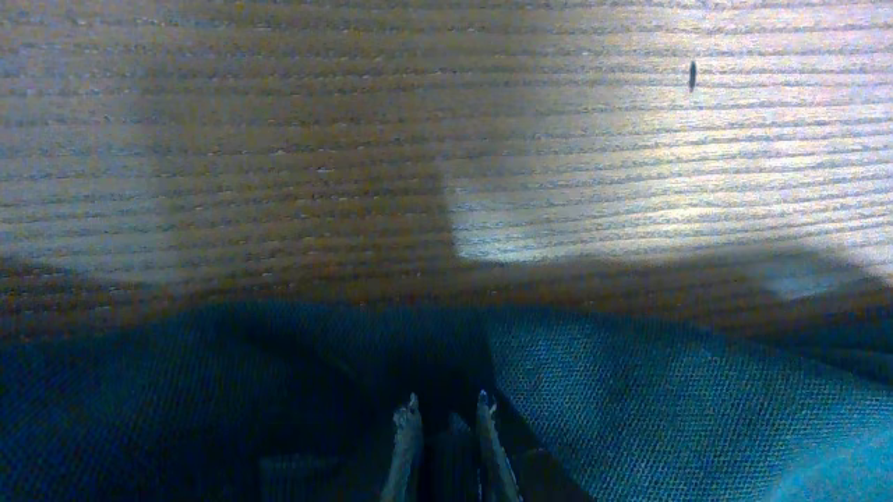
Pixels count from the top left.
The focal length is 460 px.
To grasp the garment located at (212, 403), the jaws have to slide left.
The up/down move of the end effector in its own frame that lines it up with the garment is 0.3 inches up.
